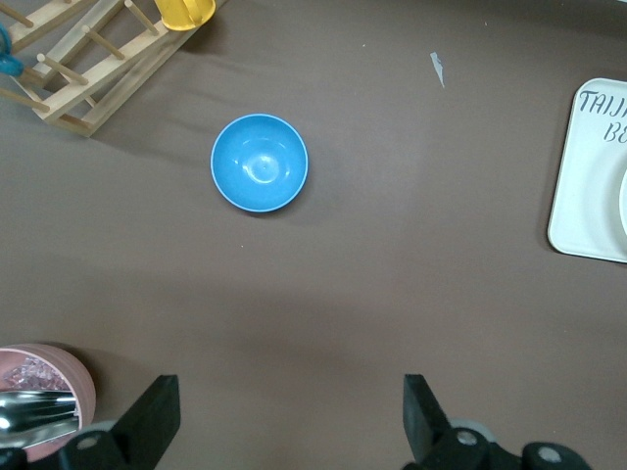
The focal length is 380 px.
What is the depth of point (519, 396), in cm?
59.7
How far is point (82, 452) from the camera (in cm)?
9.9
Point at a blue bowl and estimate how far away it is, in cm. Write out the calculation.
Position in the image: (260, 164)
Opposite edges: (259, 114), (259, 211)
Apparent size = 211 − 114 = 97 px
Physical size ≈ 13.6 cm
Distance = focal length × physical size / apparent size = 380 × 13.6 / 97 = 53.3 cm
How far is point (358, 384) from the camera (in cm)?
59.6
